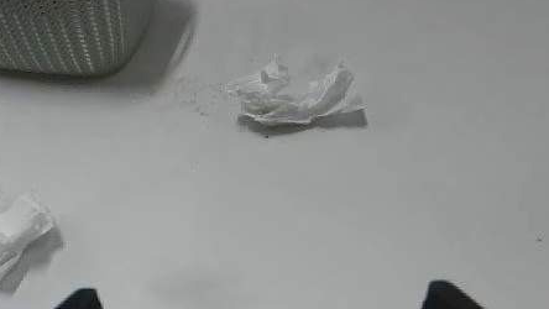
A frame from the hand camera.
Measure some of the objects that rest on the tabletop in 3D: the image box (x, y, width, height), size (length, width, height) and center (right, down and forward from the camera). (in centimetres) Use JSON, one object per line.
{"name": "crumpled white tissue", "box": [225, 56, 139, 70], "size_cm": [9.6, 3.5, 3.8], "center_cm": [1.5, -4.2, 46.2]}

